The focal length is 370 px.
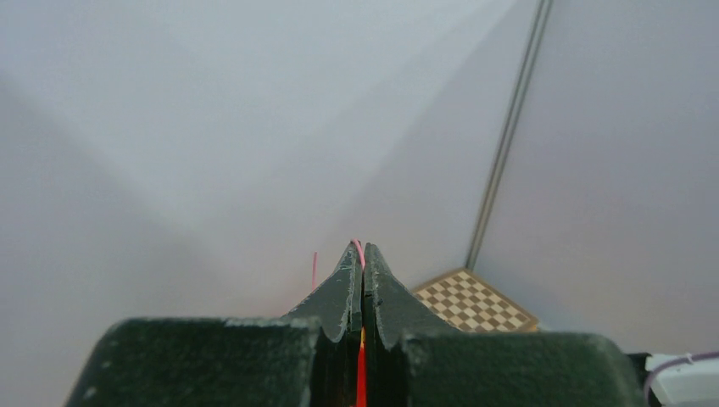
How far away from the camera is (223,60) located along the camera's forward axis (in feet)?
1.719

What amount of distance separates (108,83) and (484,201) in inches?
39.82

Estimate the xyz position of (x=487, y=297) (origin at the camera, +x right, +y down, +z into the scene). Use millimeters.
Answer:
(368, 274, 1113)

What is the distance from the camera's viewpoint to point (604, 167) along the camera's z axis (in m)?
0.901

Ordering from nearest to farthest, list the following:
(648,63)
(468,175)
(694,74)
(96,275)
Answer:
1. (96,275)
2. (694,74)
3. (648,63)
4. (468,175)

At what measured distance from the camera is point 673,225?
32.22 inches

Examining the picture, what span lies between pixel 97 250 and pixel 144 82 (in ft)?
0.816

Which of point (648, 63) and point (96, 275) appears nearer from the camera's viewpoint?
point (96, 275)

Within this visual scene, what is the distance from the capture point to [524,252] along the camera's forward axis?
1.115 meters

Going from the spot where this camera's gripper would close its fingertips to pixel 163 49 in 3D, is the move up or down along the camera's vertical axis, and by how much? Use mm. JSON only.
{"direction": "up", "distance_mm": 222}

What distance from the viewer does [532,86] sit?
991 mm

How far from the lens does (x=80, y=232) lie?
1.629 feet

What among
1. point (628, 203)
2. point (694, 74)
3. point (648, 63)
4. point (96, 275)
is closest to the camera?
point (96, 275)

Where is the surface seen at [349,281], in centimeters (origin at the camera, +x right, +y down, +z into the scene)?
(-0.4, 2.0, 9.9)

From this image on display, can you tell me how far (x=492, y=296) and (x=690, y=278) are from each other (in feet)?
1.554

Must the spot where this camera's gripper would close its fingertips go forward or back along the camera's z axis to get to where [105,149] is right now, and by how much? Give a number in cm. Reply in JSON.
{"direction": "forward", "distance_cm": 32.7}

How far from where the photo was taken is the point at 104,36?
1.411ft

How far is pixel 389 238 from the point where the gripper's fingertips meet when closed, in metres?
0.799

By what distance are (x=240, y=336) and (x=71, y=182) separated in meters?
0.570

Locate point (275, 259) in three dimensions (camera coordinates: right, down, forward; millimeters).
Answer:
(-182, 104, 734)

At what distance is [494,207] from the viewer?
116.2 cm

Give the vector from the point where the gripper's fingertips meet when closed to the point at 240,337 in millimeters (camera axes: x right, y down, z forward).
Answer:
(-10, -5, -115)

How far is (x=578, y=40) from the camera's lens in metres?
0.883

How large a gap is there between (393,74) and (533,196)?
0.587 m

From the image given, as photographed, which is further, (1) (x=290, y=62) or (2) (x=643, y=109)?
(2) (x=643, y=109)

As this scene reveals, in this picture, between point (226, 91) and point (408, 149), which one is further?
point (408, 149)

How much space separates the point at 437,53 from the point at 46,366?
881 mm
